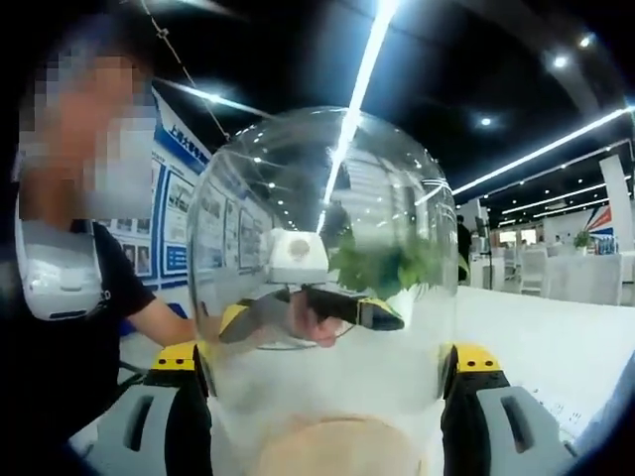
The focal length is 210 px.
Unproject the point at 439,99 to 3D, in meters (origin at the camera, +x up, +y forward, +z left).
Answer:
(1.812, 1.885, -1.433)

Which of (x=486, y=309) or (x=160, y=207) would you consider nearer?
(x=486, y=309)

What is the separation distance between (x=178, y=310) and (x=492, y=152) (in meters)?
5.08

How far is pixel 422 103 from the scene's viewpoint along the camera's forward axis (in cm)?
203.3

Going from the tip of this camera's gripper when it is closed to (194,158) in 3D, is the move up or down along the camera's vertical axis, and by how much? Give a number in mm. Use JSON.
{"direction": "up", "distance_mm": 1145}

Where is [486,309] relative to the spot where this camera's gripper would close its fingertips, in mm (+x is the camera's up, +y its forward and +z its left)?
(-179, 419, -555)

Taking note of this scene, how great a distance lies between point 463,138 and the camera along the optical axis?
8.024ft

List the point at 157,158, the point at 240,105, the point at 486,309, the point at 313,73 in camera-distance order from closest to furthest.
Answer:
1. the point at 486,309
2. the point at 157,158
3. the point at 313,73
4. the point at 240,105

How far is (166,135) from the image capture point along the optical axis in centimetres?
147.4

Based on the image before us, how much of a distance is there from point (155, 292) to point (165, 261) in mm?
338

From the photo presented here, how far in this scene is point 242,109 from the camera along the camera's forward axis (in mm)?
2172

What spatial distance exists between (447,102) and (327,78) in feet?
5.07

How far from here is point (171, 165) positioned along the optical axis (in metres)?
1.65

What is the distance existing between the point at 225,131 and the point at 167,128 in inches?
47.52

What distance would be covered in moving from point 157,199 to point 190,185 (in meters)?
0.67

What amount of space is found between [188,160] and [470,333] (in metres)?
2.85

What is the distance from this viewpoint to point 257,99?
2.09 metres

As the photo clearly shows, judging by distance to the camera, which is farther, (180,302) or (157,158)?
(180,302)

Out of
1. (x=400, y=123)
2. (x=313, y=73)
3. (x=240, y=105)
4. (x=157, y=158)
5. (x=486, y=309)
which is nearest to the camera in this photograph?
(x=486, y=309)

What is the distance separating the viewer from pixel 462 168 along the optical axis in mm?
3212

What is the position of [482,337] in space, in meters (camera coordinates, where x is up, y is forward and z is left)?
(-0.229, 0.361, -0.380)

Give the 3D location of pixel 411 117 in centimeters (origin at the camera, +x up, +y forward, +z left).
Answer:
(174.5, 234.7, -119.2)

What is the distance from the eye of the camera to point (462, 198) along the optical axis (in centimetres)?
424.4

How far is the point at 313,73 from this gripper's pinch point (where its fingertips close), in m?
2.52

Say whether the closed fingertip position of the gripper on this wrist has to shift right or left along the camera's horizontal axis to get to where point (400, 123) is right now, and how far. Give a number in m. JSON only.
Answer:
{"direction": "right", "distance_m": 1.067}

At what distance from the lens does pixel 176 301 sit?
1.75 metres

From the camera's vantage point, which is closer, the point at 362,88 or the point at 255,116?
the point at 362,88
